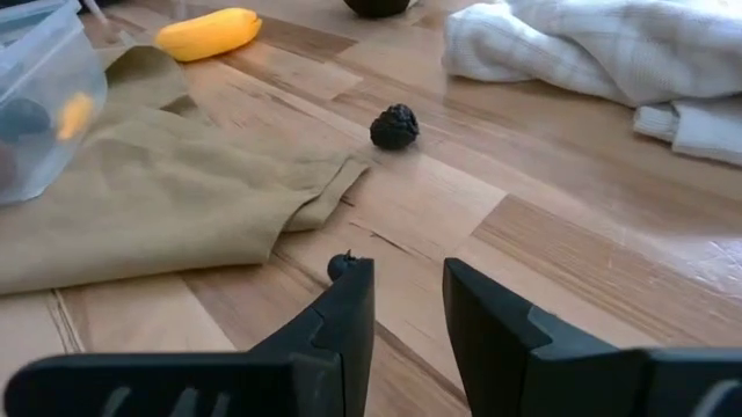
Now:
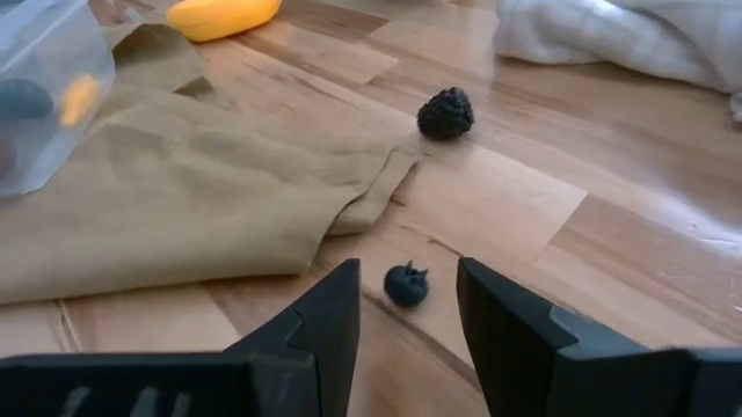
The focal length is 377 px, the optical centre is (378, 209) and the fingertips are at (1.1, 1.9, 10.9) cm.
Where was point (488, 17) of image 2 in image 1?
[441, 41]
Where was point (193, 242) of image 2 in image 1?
[171, 239]
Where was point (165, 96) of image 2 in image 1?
[152, 113]
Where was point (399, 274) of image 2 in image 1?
[339, 260]
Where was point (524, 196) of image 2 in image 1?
[455, 196]
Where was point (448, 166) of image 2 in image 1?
[394, 172]
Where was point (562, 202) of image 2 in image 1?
[485, 201]
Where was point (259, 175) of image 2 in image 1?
[231, 181]
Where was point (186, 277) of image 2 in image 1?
[164, 268]
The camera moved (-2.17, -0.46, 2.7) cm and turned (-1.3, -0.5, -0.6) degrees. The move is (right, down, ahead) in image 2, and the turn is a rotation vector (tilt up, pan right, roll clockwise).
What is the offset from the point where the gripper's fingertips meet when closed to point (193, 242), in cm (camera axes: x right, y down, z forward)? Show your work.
Match in image 1: (171, 239)
Lens distortion: small
With the camera's turn undone = (171, 239) rotated by (1.3, 0.5, 0.6) degrees = (175, 228)
Parallax in x = 175 − 193 = -18 px
Pixels from centre = 175 − 378 = -203 px
Depth = (focal length × move right − pixels from centre × move ahead) ÷ parallax = (377 × (-2.17) − (-203) × 2.7) ÷ (-18) = (-818.09 − (-548.1)) ÷ (-18) = -269.99 ÷ (-18) = 15.0 cm
Right of the camera = (x − centre x) × depth ÷ focal length = (193 − 378) × 15.0 ÷ 377 = -7.4 cm
Down from the camera = (y − centre y) × depth ÷ focal length = (242 − 209) × 15.0 ÷ 377 = 1.3 cm
Offset = (right, down, depth) − fingertips = (-7.4, 1.3, 15.0) − (1.1, 1.9, 10.9) = (-8.5, -0.6, 4.1) cm
If I closed now, would that point be between the fingertips? no
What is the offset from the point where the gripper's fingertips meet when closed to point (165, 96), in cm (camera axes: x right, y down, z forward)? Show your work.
Match in image 1: (152, 113)
Lens distortion: small
With the camera's turn undone = (152, 113) rotated by (1.3, 0.5, 0.6) degrees = (156, 102)
Parallax in x = 156 − 165 = -9 px, too small to triangulate
Estimated depth ≈ 22.7 cm
Right of the camera ≈ -13.0 cm
Down from the camera ≈ -6.9 cm
Offset = (right, down, depth) − fingertips = (-13.0, -6.9, 22.7) − (1.1, 1.9, 10.9) = (-14.1, -8.8, 11.8) cm
If I closed now, would that point be between the fingertips? no
